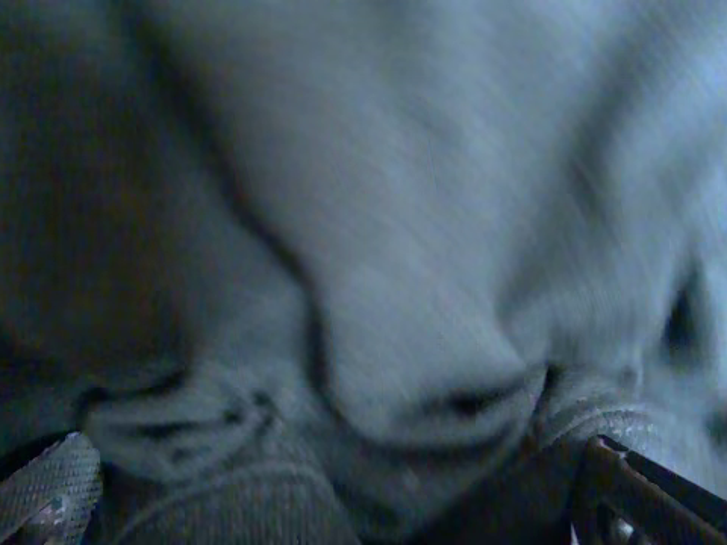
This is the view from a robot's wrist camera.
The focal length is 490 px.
Does the direction the gripper faces take it within 10 millimeters of the black cloth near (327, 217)?
no

Need depth of the black cloth from the camera. Reply in plain English.
The black cloth has a depth from the camera of 106 millimeters.

